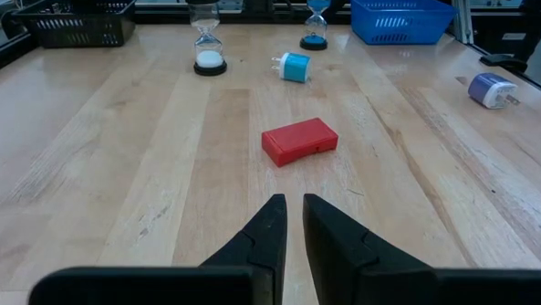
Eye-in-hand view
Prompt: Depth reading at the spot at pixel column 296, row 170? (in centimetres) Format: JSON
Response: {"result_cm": 25}

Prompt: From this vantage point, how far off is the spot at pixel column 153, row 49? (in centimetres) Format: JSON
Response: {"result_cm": 46}

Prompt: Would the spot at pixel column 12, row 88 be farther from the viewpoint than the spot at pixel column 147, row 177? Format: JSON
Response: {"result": true}

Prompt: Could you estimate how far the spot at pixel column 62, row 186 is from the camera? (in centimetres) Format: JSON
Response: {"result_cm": 23}

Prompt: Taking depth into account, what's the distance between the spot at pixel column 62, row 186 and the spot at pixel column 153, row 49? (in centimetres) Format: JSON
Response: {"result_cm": 30}

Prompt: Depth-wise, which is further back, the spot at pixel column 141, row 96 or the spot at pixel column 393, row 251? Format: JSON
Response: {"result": "spot at pixel column 141, row 96"}

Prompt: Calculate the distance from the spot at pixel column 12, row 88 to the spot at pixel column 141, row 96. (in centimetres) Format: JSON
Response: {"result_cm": 17}

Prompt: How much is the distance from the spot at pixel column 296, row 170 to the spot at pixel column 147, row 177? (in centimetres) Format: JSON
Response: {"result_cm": 12}

